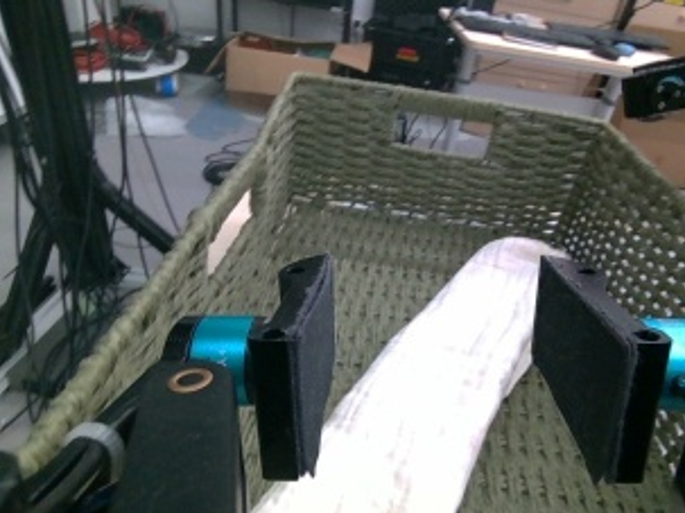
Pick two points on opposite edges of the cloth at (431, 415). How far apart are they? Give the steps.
Actual span ≈ 7.1 cm
Edges: (371, 367), (476, 452)
Apparent span = √((476 - 371)² + (452 - 367)²) = 135 px
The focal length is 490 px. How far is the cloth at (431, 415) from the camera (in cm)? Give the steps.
Depth = focal length · actual span / apparent span = 490 · 7.1 / 135 = 25.8 cm
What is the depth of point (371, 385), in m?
0.263
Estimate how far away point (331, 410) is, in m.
0.271
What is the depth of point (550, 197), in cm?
44.1
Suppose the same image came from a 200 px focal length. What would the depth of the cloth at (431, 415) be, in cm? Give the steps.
Depth = focal length · actual span / apparent span = 200 · 7.1 / 135 = 10.5 cm
